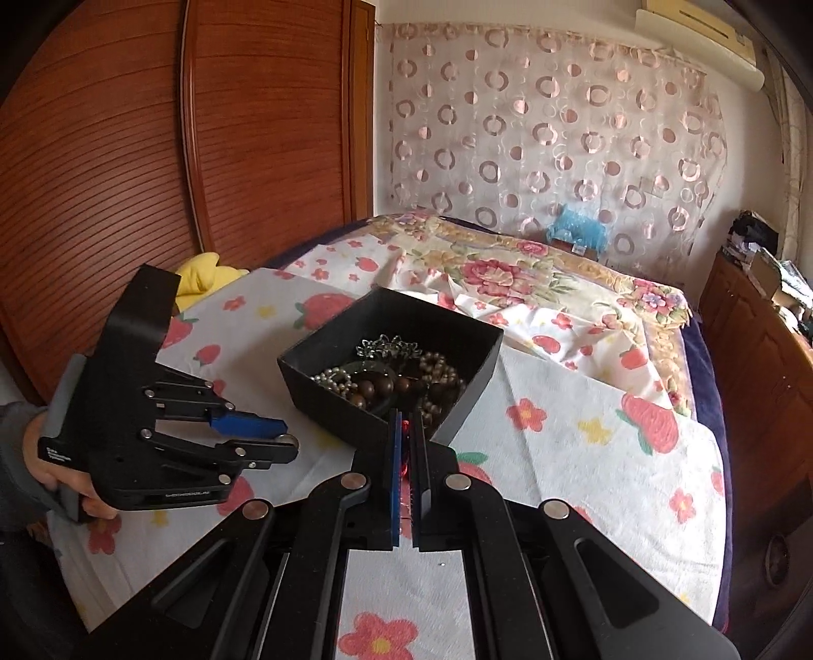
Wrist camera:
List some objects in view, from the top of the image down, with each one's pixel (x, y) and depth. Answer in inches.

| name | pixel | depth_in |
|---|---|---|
| blue plastic bag | [573, 227] | 64.3 |
| yellow cloth | [200, 275] | 22.1 |
| floral blanket | [527, 279] | 40.8 |
| floral blanket | [586, 332] | 30.0 |
| black box | [470, 345] | 10.4 |

